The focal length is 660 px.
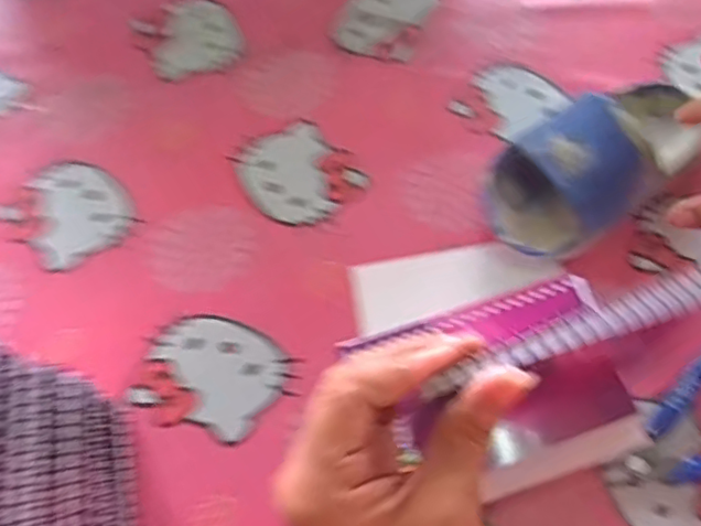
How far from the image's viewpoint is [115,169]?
476 millimetres

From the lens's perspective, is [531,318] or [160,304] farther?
[160,304]

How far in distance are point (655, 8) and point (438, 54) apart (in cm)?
18.0

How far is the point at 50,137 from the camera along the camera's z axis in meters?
0.493

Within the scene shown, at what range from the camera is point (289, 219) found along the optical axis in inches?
17.59

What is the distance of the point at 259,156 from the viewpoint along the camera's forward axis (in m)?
0.467

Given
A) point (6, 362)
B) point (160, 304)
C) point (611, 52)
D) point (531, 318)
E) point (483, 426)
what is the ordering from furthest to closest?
1. point (611, 52)
2. point (160, 304)
3. point (531, 318)
4. point (6, 362)
5. point (483, 426)

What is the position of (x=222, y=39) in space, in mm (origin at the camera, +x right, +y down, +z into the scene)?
(-99, -174, 518)

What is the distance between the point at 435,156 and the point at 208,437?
9.27 inches

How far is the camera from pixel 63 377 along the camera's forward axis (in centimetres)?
31.9

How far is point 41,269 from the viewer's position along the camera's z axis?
0.446 m

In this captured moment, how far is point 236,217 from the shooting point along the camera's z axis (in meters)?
0.449

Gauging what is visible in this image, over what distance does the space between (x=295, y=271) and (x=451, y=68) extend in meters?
0.197

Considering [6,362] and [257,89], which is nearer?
[6,362]

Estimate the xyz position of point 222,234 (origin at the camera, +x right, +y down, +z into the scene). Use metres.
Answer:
(-0.084, -0.019, 0.445)

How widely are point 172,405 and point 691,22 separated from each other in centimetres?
46.8

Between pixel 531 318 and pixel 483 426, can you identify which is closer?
pixel 483 426

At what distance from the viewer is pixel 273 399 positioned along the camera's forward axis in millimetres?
394

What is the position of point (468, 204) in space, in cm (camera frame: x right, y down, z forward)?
(7.9, -3.9, 43.0)

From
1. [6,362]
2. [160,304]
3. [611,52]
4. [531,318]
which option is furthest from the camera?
[611,52]

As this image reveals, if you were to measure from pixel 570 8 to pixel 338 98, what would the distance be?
19.9 centimetres

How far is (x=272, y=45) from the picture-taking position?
0.518m

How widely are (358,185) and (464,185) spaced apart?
73 millimetres
